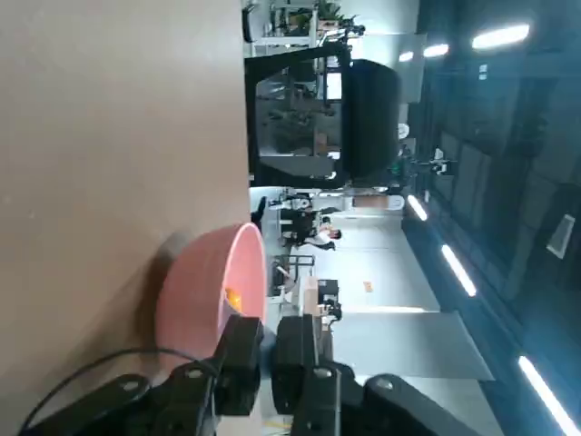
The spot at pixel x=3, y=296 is 0.0 inches above the work surface.
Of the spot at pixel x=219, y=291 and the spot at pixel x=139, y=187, the spot at pixel x=219, y=291 is higher.
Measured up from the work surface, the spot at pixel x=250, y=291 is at 1.9 inches.
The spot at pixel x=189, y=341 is 1.4 inches above the work surface.
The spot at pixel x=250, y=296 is 1.9 inches above the work surface.
